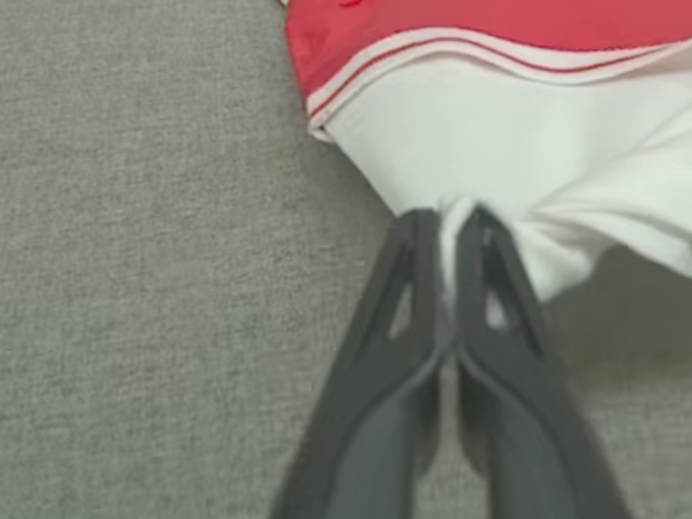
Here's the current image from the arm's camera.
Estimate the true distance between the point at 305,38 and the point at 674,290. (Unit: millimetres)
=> It's about 116 millimetres.
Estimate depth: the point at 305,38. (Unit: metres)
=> Estimated at 0.218 metres.
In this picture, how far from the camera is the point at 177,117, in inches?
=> That's 8.9 inches.
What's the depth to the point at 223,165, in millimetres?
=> That's 214 millimetres.
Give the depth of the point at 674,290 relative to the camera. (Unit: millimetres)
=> Maybe 181 millimetres.
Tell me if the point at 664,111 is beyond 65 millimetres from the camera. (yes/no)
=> Yes
